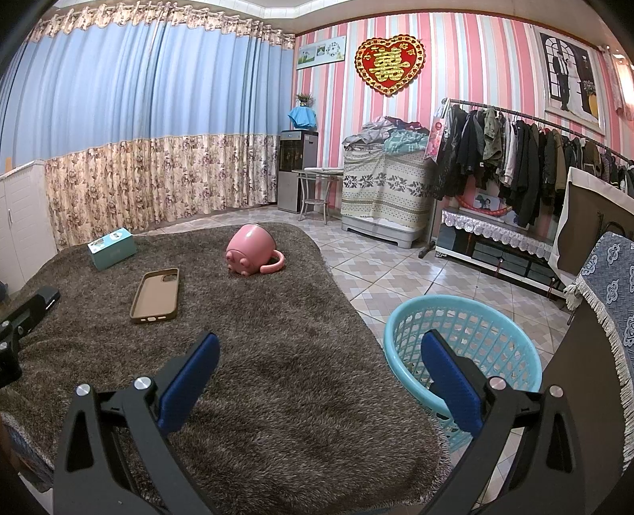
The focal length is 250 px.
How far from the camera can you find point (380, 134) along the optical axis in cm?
191.7

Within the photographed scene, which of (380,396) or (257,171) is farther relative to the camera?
(257,171)

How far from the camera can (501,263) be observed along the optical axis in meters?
1.57

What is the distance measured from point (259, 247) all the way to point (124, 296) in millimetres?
264

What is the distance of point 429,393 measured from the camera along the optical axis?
0.663 ft

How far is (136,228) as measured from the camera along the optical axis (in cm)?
201.9

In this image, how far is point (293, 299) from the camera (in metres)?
0.36

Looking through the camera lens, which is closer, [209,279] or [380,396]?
[380,396]

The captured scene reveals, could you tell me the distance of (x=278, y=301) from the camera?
1.146 feet

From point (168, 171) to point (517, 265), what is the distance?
132.30 inches

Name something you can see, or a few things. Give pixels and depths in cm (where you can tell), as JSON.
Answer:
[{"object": "phone case", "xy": [155, 295], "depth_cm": 33.6}, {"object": "light blue plastic basket", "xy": [464, 345], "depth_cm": 37.9}, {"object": "covered appliance", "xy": [384, 193], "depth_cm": 202.2}, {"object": "clothes rack", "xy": [530, 165]}, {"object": "low shelf", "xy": [498, 245], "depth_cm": 156.5}]

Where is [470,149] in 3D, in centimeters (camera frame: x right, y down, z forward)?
(112.9, -80.4, 143.4)

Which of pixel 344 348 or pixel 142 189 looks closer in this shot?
pixel 344 348

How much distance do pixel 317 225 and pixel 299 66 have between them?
231.6 cm

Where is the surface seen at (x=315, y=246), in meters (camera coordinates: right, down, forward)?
(-0.005, -0.027, 0.610)

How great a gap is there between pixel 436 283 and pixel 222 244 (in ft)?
4.70

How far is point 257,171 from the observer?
2920 mm

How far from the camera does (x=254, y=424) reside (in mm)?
175
